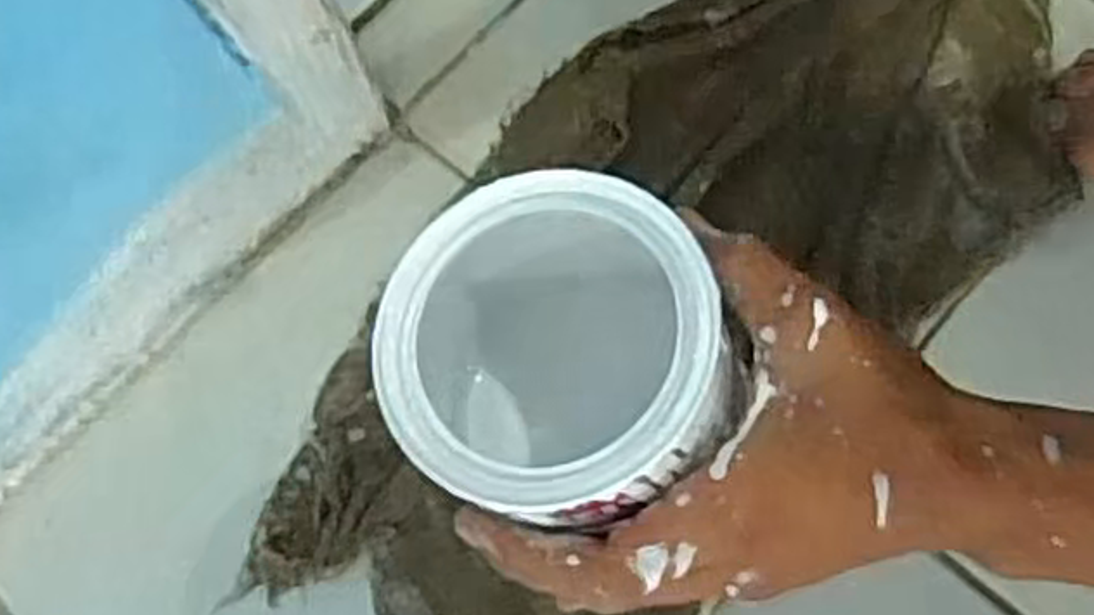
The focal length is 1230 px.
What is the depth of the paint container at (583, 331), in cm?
43.0
